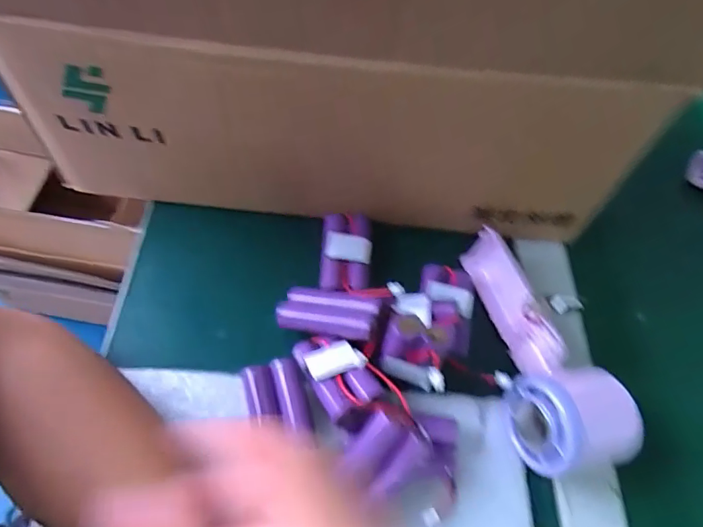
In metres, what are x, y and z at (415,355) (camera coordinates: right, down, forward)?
(0.039, 0.056, 0.301)

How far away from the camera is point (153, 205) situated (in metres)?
0.394

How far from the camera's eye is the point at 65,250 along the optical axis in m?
0.800

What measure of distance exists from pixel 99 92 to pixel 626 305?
547 mm

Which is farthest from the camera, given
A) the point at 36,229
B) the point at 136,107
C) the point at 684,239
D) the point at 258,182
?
the point at 36,229

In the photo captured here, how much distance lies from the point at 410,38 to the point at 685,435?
501mm

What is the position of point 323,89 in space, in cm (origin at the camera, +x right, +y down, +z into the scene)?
(-1.6, -9.4, 26.3)

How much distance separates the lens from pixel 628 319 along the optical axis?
1.810 feet

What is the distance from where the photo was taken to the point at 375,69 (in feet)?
0.843

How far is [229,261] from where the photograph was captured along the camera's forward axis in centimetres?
43.1

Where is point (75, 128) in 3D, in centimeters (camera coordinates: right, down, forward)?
(-18.1, -8.8, 31.8)

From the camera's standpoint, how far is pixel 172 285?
17.30 inches

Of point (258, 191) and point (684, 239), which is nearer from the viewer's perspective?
point (258, 191)

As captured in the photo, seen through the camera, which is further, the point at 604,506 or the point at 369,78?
the point at 604,506

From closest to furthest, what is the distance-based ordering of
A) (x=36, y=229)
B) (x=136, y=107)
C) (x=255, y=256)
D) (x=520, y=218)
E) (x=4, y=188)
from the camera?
1. (x=136, y=107)
2. (x=520, y=218)
3. (x=255, y=256)
4. (x=36, y=229)
5. (x=4, y=188)

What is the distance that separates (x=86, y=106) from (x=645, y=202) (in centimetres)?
51.2

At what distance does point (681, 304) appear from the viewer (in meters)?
0.529

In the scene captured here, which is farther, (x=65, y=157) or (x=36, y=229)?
(x=36, y=229)

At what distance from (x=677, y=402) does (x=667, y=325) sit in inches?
3.17

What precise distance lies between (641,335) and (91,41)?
1.882ft

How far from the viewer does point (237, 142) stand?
0.974ft

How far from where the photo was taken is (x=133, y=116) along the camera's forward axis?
30.1 centimetres

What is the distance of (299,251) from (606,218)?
0.337 m
